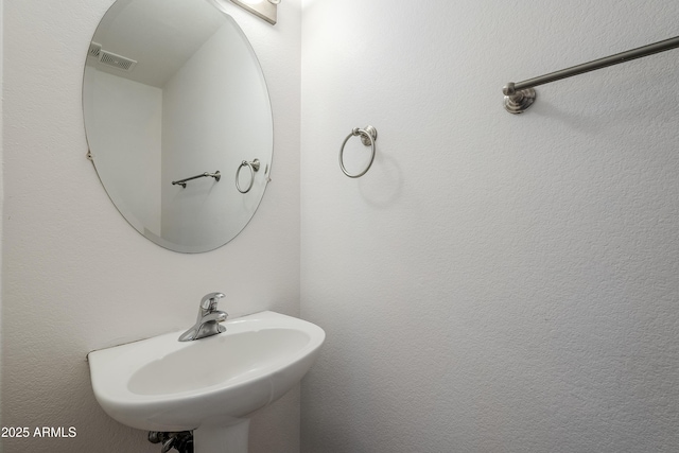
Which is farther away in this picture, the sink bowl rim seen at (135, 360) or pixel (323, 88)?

pixel (323, 88)

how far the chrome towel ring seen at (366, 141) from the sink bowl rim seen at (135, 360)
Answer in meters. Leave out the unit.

0.821

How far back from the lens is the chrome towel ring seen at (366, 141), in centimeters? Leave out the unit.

105.1

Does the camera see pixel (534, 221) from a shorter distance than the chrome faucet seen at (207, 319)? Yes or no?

Yes

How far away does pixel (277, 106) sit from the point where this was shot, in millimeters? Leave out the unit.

1215

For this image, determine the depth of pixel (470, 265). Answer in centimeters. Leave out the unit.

85.9

